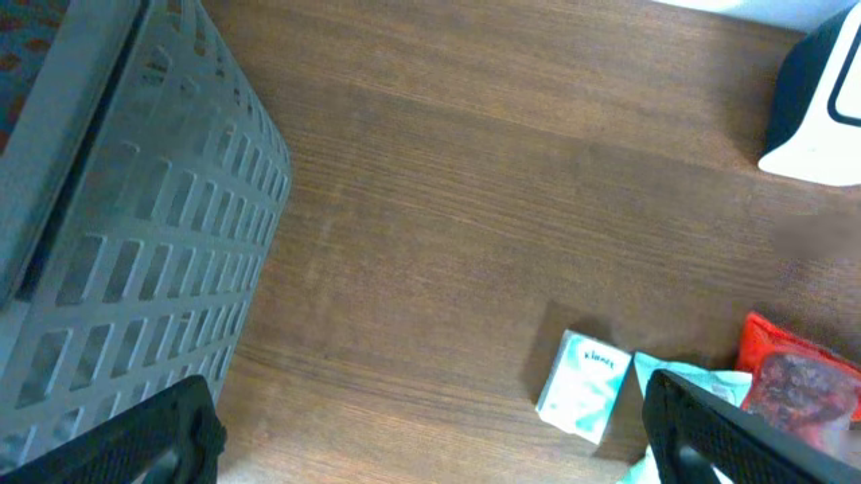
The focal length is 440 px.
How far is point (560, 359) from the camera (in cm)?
35.4
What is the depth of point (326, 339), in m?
0.384
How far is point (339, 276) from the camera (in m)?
0.390
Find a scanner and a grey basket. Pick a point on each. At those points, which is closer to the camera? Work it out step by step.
Scanner: pixel (821, 121), depth ≈ 33.1 cm
Grey basket: pixel (121, 202), depth ≈ 17.3 cm
Depths: 17.3 < 33.1
Closer to the camera: grey basket
